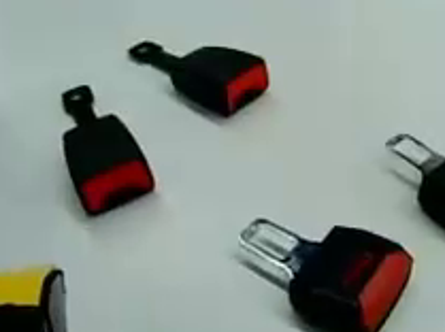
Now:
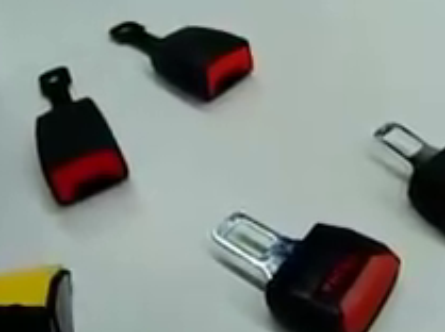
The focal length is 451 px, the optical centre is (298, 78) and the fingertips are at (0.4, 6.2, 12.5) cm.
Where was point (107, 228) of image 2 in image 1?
[136, 236]
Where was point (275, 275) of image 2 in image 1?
[297, 275]
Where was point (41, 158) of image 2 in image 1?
[71, 172]
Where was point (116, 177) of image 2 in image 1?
[143, 189]
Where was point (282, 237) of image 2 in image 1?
[302, 239]
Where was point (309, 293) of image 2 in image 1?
[329, 289]
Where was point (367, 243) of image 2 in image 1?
[382, 243]
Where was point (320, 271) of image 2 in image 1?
[339, 269]
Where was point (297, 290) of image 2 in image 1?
[317, 288]
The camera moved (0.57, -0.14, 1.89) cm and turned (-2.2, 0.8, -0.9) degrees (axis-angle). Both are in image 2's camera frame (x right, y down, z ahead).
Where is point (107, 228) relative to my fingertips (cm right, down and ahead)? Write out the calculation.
In image 1: (136, 236)
Lens distortion: too large to triangulate
Estimated depth ≈ 22.8 cm
Right of the camera ≈ -10.7 cm
Down from the camera ≈ 8.5 cm
Offset = (right, down, depth) - fingertips = (-10.7, 8.5, 22.8) - (0.4, 6.2, 12.5) = (-11.1, 2.3, 10.3) cm
Would the fingertips close on that exact spot? no
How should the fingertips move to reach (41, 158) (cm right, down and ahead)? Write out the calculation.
In image 1: (71, 172)
Lens distortion: too large to triangulate
Estimated depth ≈ 23.7 cm
Right of the camera ≈ -15.5 cm
Down from the camera ≈ 4.8 cm
Offset = (right, down, depth) - fingertips = (-15.5, 4.8, 23.7) - (0.4, 6.2, 12.5) = (-15.9, -1.4, 11.2) cm
Would the fingertips close on that exact spot? no
